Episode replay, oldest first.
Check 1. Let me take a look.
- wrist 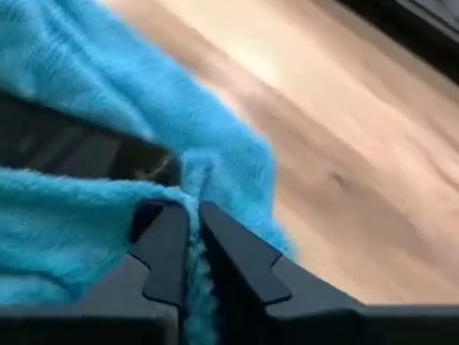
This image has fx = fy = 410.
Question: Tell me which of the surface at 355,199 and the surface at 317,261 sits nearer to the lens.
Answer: the surface at 317,261

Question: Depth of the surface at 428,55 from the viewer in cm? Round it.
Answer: roughly 28cm

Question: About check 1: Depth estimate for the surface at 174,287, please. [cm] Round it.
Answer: roughly 6cm

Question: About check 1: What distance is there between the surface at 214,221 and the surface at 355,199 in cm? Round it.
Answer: roughly 12cm

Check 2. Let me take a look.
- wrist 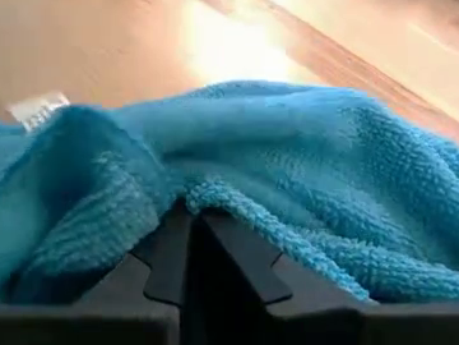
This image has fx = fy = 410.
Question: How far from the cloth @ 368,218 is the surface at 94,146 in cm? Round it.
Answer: roughly 7cm

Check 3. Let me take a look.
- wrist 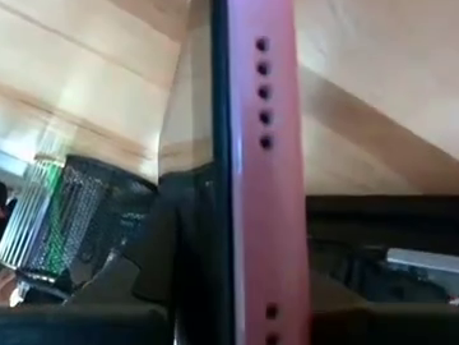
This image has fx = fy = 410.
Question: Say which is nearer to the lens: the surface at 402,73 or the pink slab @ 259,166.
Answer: the pink slab @ 259,166

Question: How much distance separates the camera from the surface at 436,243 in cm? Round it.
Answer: roughly 17cm

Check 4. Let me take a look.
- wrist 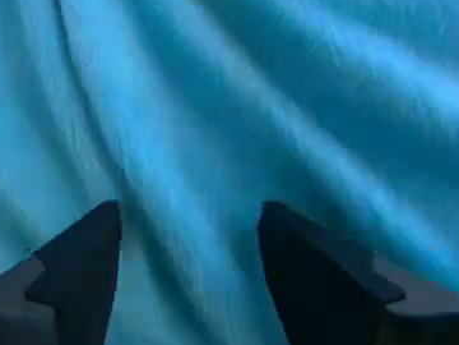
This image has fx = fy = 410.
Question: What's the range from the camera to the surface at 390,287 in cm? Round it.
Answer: roughly 7cm

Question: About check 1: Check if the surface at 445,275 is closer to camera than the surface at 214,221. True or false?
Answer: false

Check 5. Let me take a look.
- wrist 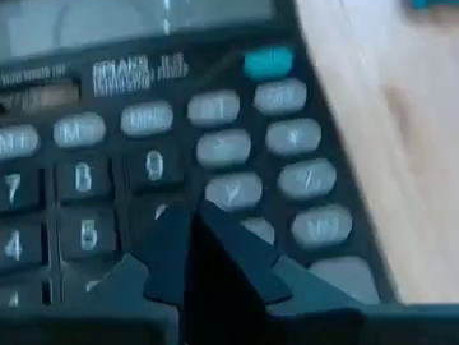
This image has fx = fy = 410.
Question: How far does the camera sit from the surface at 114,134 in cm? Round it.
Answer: roughly 12cm

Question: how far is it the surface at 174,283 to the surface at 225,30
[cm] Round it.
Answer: roughly 9cm

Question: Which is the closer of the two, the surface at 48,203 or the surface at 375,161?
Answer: the surface at 48,203

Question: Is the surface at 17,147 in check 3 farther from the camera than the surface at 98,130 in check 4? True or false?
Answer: true

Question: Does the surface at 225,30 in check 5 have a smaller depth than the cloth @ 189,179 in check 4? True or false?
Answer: false

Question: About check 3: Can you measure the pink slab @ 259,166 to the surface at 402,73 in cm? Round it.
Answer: roughly 6cm

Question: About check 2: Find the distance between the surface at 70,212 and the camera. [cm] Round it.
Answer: roughly 9cm

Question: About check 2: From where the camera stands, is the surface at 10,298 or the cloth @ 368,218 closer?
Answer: the surface at 10,298

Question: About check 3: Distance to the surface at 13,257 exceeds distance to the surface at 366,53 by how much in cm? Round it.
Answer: roughly 28cm

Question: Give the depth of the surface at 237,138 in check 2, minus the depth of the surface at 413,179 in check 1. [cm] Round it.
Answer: -11cm

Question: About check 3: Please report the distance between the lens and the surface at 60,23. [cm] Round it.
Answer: roughly 12cm

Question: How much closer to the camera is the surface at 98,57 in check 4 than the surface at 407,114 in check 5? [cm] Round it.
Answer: 6cm

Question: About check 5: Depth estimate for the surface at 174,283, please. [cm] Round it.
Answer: roughly 6cm

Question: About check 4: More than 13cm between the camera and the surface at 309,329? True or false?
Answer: false

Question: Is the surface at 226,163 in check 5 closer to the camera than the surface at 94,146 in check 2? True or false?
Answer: false

